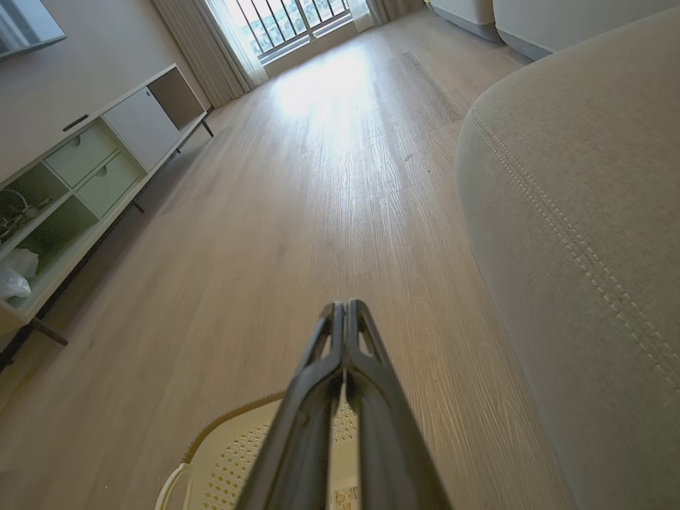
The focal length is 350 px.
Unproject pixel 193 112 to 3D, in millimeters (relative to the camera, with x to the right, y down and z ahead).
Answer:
(-977, -953, 2347)

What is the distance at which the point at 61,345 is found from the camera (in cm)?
120.8

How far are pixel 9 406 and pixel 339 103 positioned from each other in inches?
71.95

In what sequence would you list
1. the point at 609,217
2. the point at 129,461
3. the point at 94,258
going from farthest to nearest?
the point at 94,258
the point at 129,461
the point at 609,217

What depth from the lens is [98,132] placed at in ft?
5.11

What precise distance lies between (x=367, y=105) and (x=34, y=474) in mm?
1692

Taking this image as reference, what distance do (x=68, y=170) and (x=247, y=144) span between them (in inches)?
35.37

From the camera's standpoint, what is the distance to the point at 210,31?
9.993ft

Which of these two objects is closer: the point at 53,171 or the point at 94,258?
the point at 53,171

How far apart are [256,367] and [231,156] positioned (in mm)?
1528

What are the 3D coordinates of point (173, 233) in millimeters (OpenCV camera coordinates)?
(-715, -91, 1512)

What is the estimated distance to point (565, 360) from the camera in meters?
0.24

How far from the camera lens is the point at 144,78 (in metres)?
2.54

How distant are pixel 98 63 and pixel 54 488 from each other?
240.1cm

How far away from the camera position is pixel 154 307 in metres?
1.12

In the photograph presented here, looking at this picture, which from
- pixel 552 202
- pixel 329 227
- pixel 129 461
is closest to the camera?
pixel 552 202

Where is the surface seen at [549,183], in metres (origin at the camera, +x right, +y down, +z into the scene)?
(0.159, -0.054, 0.266)

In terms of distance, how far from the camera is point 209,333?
887mm

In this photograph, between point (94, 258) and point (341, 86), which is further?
point (341, 86)

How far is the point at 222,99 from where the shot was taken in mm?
3399

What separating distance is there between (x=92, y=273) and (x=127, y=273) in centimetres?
31.4

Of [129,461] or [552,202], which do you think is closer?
[552,202]

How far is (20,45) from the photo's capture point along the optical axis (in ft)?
5.30
